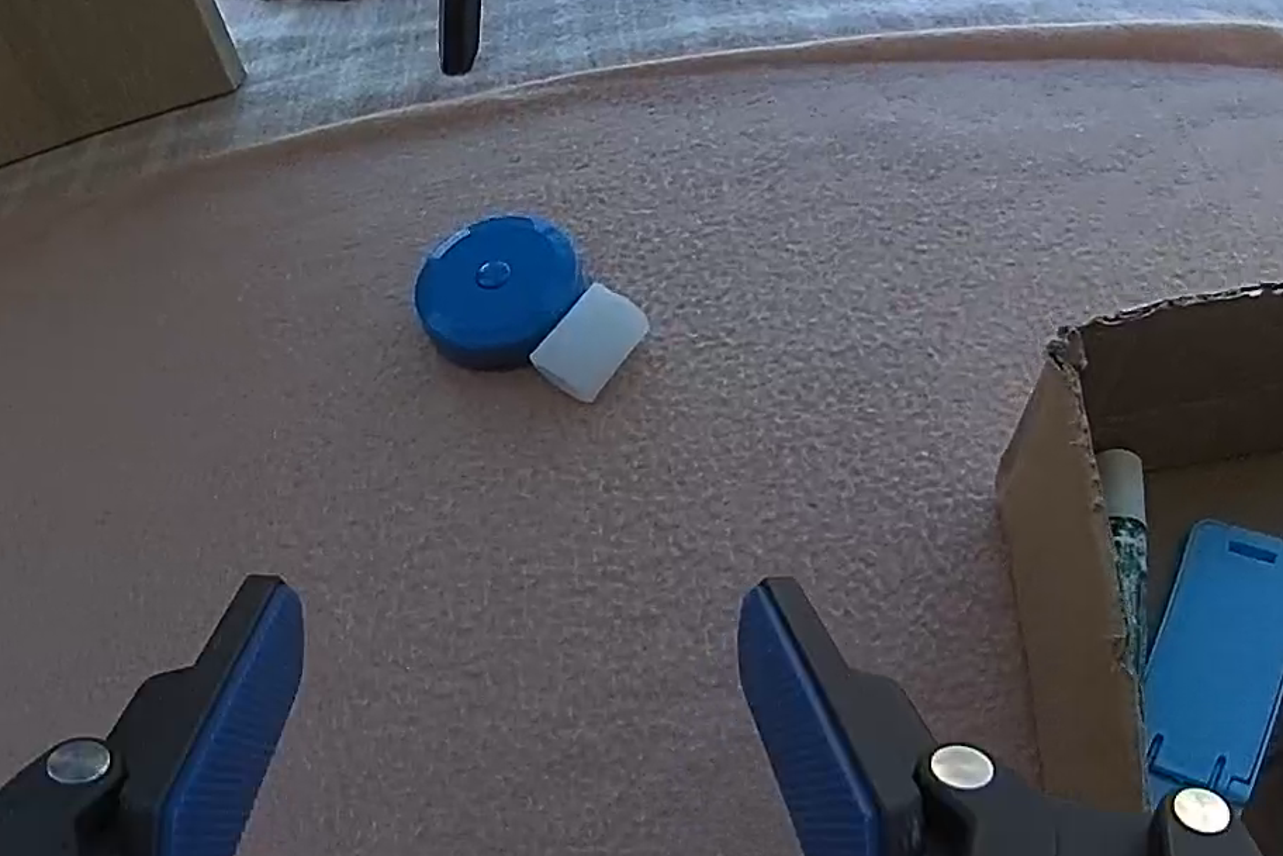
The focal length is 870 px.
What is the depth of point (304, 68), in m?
0.376
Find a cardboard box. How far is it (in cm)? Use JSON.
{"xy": [1234, 397], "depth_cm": 15.4}
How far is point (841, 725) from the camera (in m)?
0.079
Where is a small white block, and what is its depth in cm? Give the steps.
Pixel: (594, 340)
Opposite edges: (556, 386), (625, 298)
Span in pixels = sqrt((625 - 556)**2 + (386 - 298)**2) = 112 px
Physical span ~ 3.0 cm
Depth = focal length * physical span / span in pixels = 870 * 3.0 / 112 = 23.3 cm
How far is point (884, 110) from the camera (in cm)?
26.9
